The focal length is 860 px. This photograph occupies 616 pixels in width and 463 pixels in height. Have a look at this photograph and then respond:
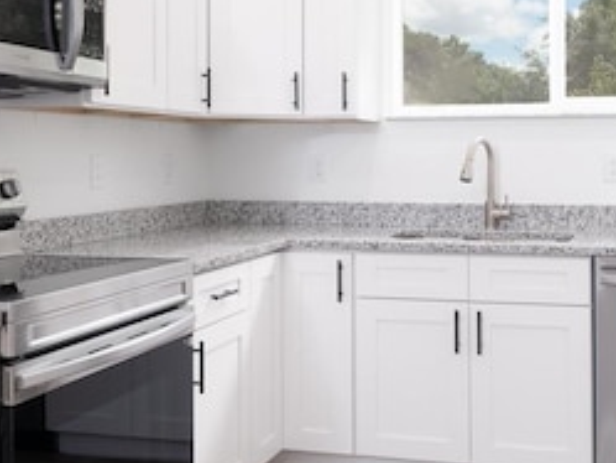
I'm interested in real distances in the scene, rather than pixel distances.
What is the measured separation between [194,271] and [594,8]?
2.10 m

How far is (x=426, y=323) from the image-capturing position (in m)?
3.19

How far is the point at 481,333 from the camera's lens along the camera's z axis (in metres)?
3.12

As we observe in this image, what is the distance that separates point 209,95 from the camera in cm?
341

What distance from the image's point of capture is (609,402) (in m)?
2.97

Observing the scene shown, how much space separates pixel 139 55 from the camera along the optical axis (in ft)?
9.56

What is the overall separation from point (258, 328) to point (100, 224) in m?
0.70

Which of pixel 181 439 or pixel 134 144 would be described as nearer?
pixel 181 439

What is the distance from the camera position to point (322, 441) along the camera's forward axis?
335cm

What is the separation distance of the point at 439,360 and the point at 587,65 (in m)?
1.43

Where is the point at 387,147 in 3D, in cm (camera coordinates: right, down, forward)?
(36, -38, 377)

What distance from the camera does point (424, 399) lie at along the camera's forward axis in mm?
3222

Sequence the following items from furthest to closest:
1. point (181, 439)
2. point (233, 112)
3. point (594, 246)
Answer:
point (233, 112) → point (594, 246) → point (181, 439)

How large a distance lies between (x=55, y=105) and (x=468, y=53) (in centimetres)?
189

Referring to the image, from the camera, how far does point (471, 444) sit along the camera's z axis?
10.4 feet

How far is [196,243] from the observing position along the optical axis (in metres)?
3.19

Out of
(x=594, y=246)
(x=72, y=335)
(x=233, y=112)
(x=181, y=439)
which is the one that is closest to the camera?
(x=72, y=335)

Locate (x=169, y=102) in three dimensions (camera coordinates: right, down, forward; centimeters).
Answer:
(-49, -46, 310)

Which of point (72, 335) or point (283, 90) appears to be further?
point (283, 90)

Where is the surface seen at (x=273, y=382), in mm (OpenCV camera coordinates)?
(-116, 549, 3285)

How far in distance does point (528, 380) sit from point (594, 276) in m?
0.45

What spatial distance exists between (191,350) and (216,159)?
163 cm
